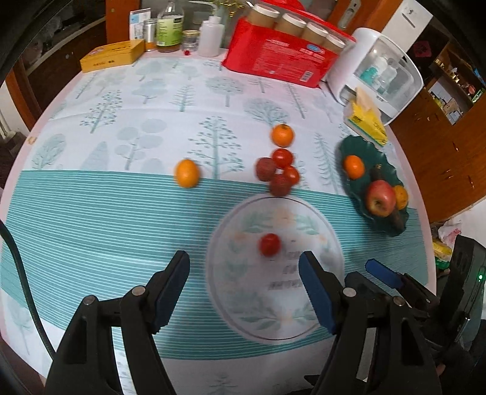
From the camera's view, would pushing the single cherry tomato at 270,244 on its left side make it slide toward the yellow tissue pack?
yes

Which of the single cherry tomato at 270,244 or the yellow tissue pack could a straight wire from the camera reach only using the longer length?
the yellow tissue pack

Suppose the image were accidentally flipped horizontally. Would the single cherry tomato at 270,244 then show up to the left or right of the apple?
right

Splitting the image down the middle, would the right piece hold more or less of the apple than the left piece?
more

